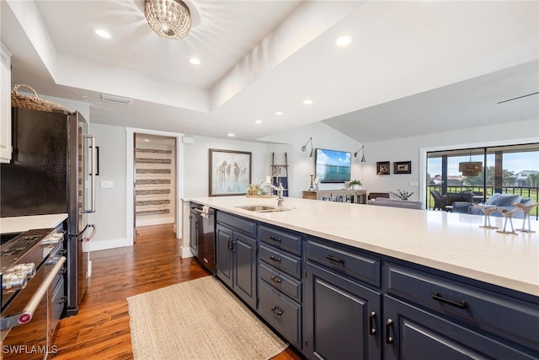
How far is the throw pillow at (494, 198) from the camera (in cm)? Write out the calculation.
Endpoints: (497, 192), (487, 205)
Physical span ≈ 30.5 cm
Span in the image = sqrt((497 - 487)^2 + (205 - 192)^2) = 16 px
Focal length ≈ 220 px
Depth = focal length * physical span / span in the image = 220 * 30.5 / 16 = 419.4 cm
